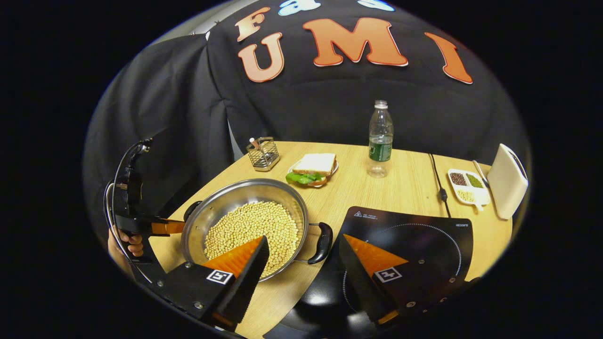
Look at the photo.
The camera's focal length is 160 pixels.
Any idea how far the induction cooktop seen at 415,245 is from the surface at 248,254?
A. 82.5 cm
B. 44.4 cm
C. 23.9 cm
C. 23.9 cm
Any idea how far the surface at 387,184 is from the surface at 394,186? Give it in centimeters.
2.0 cm.
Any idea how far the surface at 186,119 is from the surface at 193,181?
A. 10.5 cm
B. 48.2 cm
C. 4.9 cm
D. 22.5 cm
B. 48.2 cm
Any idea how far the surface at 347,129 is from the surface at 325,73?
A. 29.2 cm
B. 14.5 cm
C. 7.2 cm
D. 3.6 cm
A. 29.2 cm
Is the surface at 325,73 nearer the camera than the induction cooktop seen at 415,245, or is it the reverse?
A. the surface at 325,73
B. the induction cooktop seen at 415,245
B. the induction cooktop seen at 415,245
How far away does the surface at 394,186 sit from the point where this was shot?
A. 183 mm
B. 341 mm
B. 341 mm
